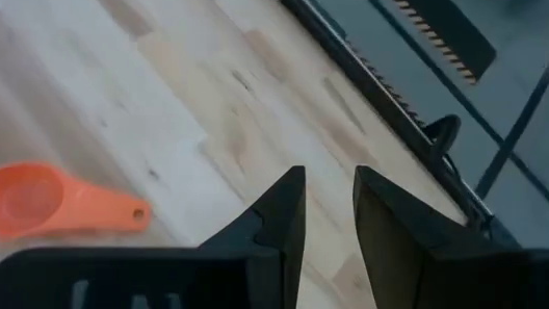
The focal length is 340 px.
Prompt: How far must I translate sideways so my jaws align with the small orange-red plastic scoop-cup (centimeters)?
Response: Roughly 24.8 centimeters left.

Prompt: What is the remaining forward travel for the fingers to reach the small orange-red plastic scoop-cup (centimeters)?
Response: 15.2 centimeters ahead.

